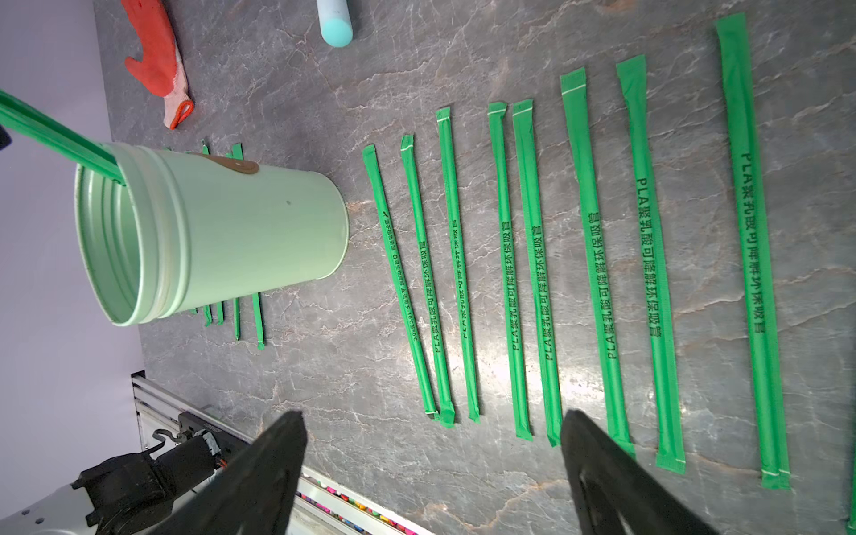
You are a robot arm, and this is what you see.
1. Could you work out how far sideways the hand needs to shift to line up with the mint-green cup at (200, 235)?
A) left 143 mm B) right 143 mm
A
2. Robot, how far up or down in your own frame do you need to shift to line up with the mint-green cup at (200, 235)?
Up 18 mm.
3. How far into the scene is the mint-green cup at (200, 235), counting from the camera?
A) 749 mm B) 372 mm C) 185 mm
C
